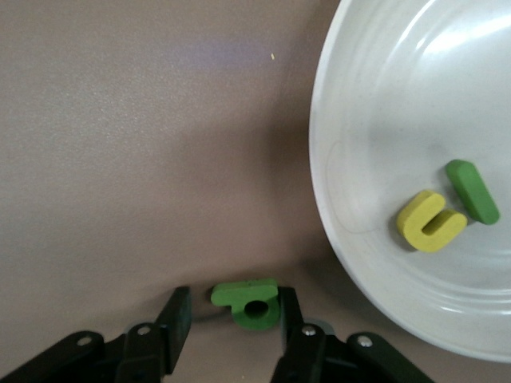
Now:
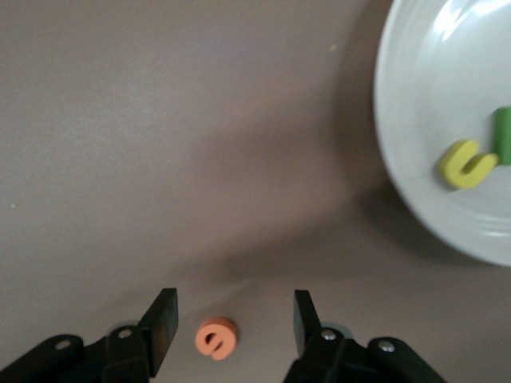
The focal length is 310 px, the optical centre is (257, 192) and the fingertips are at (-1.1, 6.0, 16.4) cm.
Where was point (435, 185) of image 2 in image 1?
[390, 242]
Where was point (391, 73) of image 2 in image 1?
[341, 96]
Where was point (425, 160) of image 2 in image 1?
[380, 209]
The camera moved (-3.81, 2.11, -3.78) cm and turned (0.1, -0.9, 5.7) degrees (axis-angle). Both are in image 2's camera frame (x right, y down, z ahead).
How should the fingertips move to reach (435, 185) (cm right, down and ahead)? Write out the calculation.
In image 1: (390, 242)
Lens distortion: small
Without the rotation = (390, 242) rotated by (-0.1, 0.9, -5.7) degrees = (400, 229)
Parallax in y = 229 - 185 = 44 px
Pixels from centre = 229 - 192 = 37 px
Depth = (focal length · move down - pixels from centre · move ahead) / parallax = (310 · 2.11 - 37 · (-3.78)) / 44 = (654.1 - (-139.86)) / 44 = 793.96 / 44 = 18.0 cm
Right of the camera = (x - centre x) · depth / focal length = (435 - 257) · 18.0 / 310 = 10.3 cm
Down from the camera = (y - centre y) · depth / focal length = (185 - 192) · 18.0 / 310 = -0.4 cm
Offset = (right, down, depth) - fingertips = (10.3, -0.4, 18.0) - (-1.1, 6.0, 16.4) = (11.4, -6.4, 1.6) cm
Between the fingers? no
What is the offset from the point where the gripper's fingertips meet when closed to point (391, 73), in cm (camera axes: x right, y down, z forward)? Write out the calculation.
In image 1: (341, 96)
Lens distortion: small
Without the rotation = (341, 96) rotated by (-0.1, 0.9, -5.7) degrees = (336, 88)
Parallax in x = 336 - 391 = -55 px
Pixels from centre = 336 - 257 = 79 px
Depth = (focal length · move right - pixels from centre · move ahead) / parallax = (310 · (-3.81) - 79 · (-3.78)) / (-55) = (-1181.1 - (-298.62)) / (-55) = -882.48 / (-55) = 16.0 cm
Right of the camera = (x - centre x) · depth / focal length = (391 - 257) · 16.0 / 310 = 6.9 cm
Down from the camera = (y - centre y) · depth / focal length = (73 - 192) · 16.0 / 310 = -6.1 cm
Offset = (right, down, depth) - fingertips = (6.9, -6.1, 16.0) - (-1.1, 6.0, 16.4) = (8.0, -12.1, -0.4) cm
Between the fingers? no
